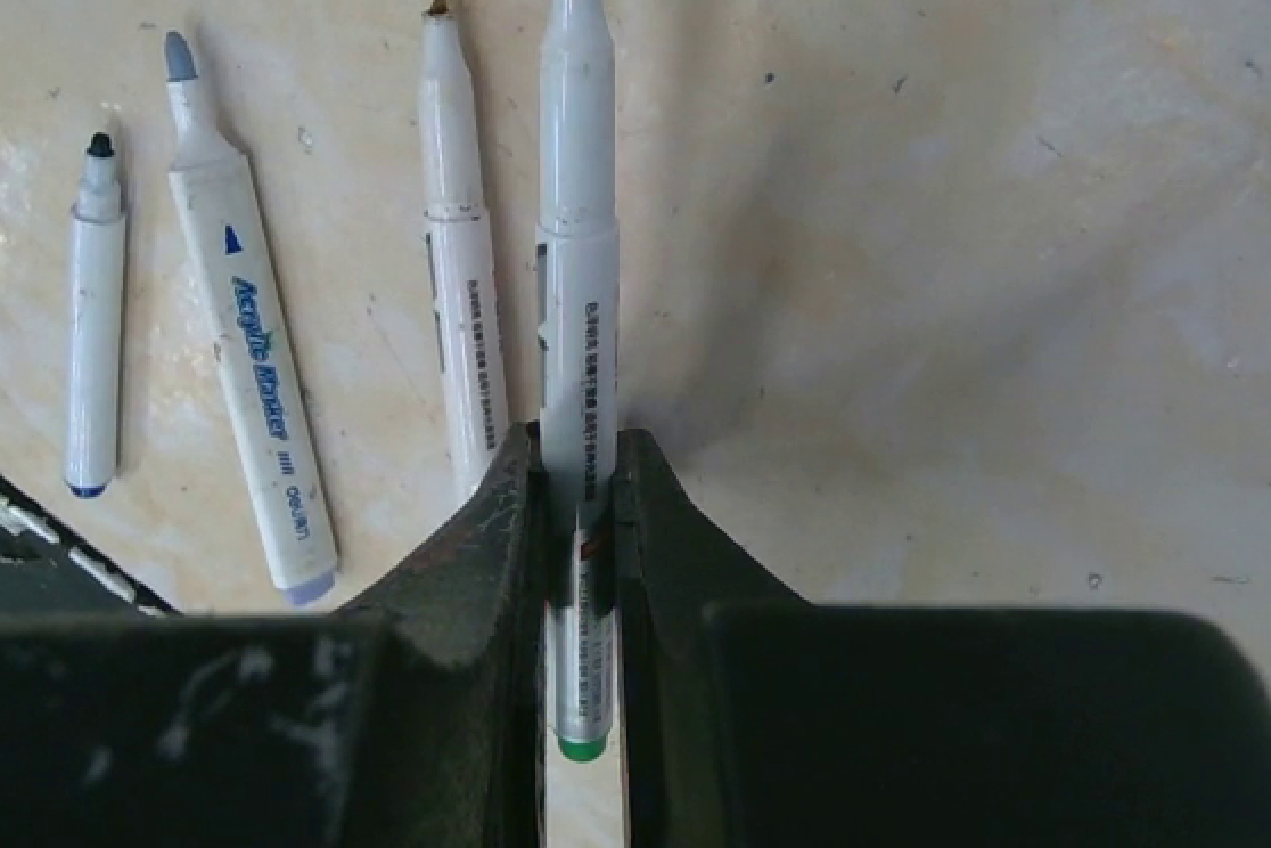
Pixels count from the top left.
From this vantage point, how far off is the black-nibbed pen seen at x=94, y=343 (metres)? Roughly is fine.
0.17 metres
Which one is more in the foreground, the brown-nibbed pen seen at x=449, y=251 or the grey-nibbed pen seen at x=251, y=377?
the brown-nibbed pen
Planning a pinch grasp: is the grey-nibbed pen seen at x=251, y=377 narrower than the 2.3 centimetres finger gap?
yes
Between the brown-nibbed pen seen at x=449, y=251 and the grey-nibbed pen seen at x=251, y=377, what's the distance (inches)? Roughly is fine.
2 inches
